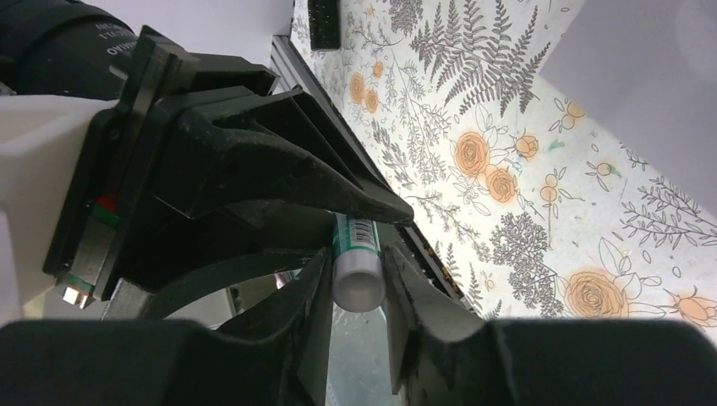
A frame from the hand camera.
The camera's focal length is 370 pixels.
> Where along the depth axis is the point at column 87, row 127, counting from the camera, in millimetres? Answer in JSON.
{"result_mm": 83}
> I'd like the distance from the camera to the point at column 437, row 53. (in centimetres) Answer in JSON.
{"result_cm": 33.9}
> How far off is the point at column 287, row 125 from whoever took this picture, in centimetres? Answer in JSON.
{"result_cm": 15.1}
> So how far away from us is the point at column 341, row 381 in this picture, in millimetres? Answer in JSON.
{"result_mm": 693}
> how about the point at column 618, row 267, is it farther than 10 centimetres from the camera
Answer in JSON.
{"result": true}
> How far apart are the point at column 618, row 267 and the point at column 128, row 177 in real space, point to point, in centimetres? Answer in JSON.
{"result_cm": 26.4}
